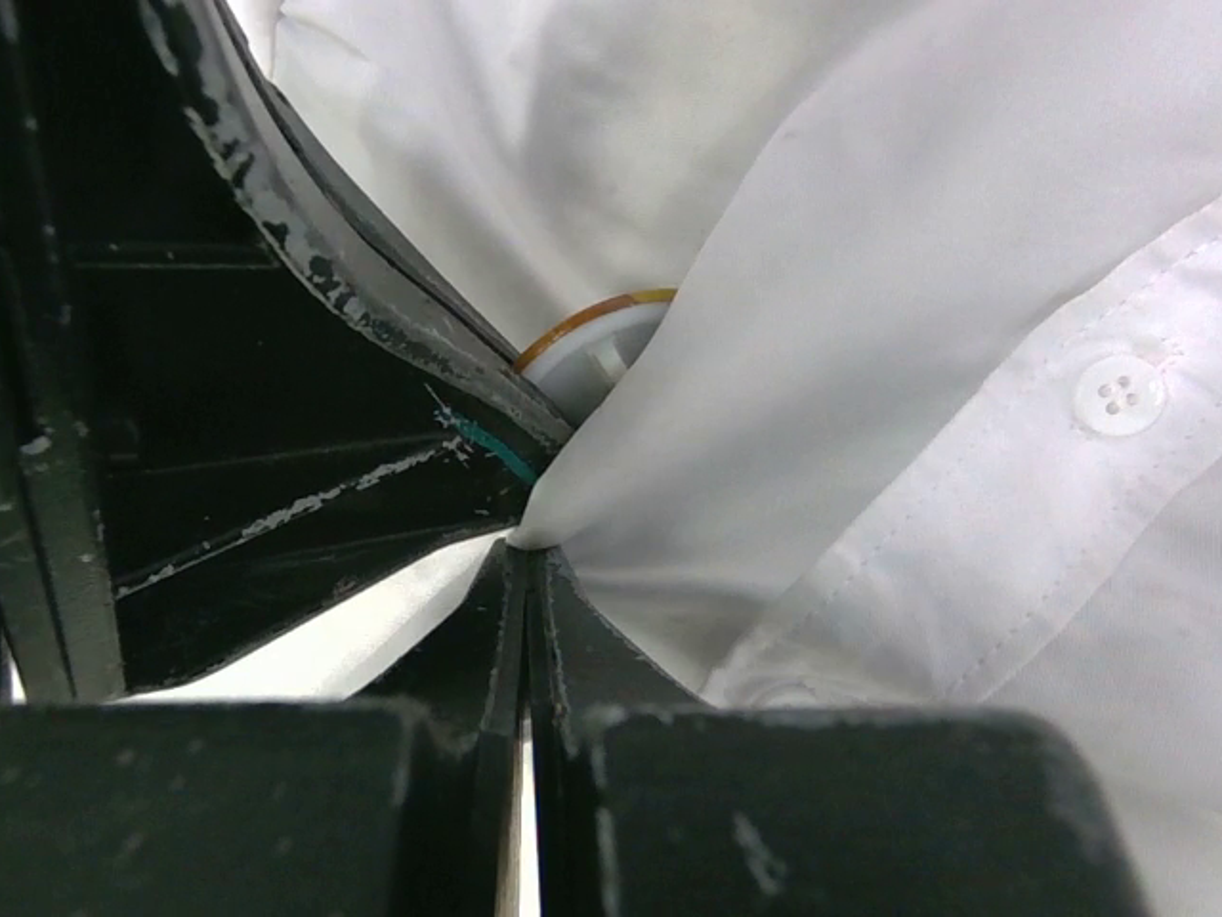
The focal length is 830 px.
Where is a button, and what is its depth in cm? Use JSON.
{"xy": [1121, 396], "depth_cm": 13.3}
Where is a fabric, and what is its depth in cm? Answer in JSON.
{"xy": [959, 195], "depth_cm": 13.4}
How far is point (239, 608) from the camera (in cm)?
11.0
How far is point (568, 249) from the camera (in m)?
0.162
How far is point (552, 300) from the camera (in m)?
0.161
